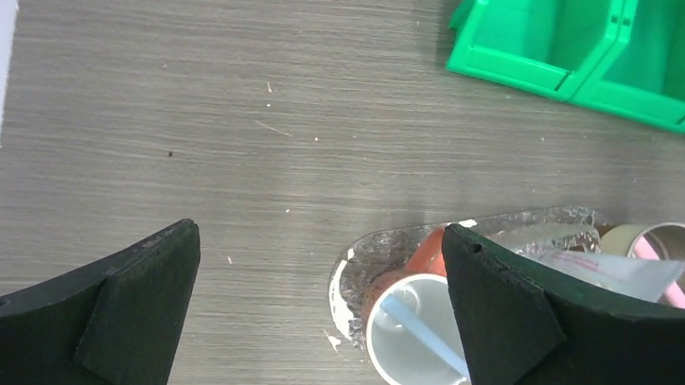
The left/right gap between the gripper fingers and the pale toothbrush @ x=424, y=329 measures 3.0 in right.
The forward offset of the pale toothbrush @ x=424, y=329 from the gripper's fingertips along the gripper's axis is 1.1 in.
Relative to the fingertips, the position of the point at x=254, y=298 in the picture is lower.
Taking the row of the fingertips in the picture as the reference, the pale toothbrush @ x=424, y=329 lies below it.
